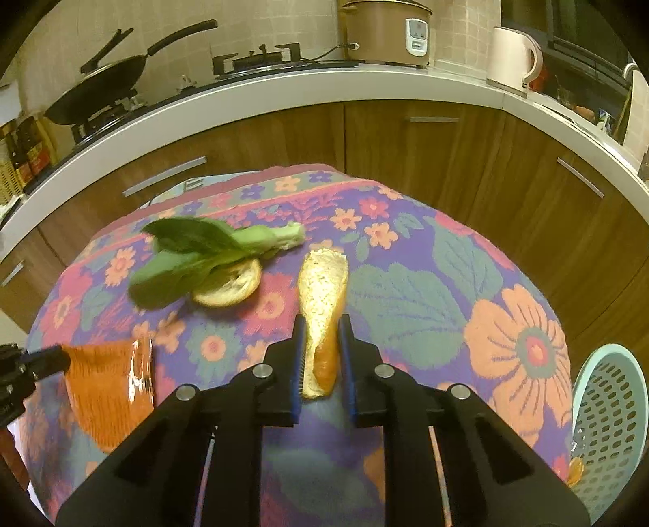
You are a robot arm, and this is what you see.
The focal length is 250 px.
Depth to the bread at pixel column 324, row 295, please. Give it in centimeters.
13.1 cm
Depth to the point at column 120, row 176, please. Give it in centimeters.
26.3 cm
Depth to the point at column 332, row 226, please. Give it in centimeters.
20.9 cm
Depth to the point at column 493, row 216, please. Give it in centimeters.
61.2 cm
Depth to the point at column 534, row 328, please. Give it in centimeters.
12.7 cm
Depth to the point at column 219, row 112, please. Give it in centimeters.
27.0 cm
